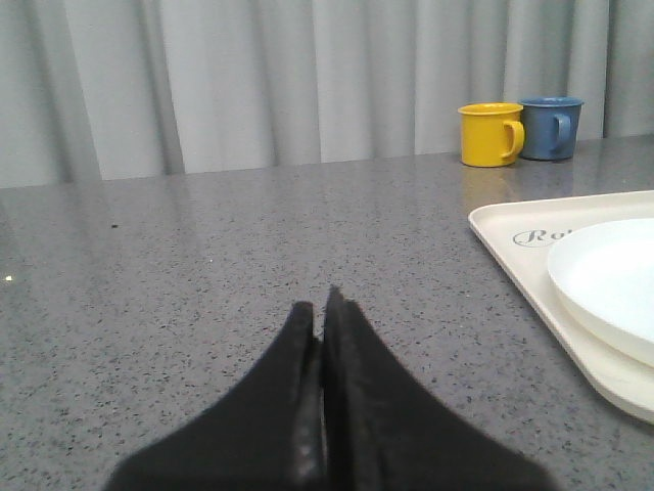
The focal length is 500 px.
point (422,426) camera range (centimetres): 6.8
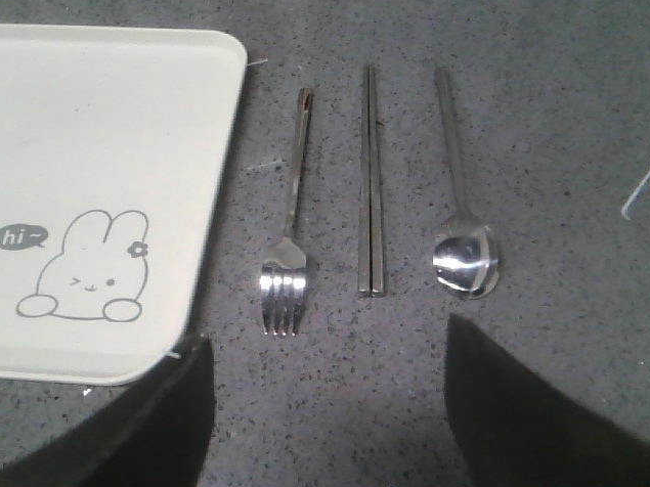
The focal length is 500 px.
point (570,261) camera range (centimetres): 28.2
